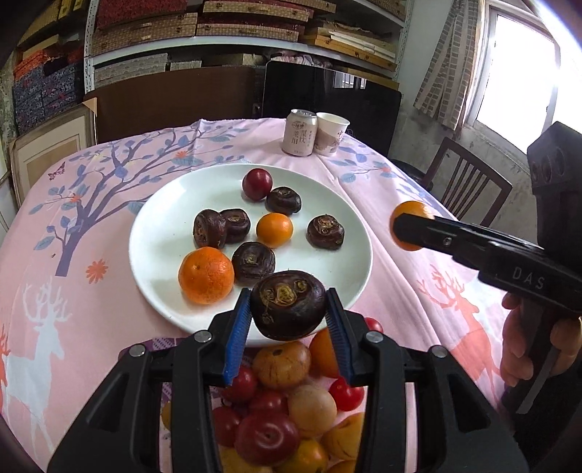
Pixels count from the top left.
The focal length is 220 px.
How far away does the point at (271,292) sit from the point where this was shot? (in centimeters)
11.0 cm

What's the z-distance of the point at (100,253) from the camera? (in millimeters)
197 mm

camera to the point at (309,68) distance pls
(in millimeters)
898 mm

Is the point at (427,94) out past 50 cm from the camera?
Yes

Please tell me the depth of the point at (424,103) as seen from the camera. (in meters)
1.069 m

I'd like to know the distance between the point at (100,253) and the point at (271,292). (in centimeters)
23.2 cm

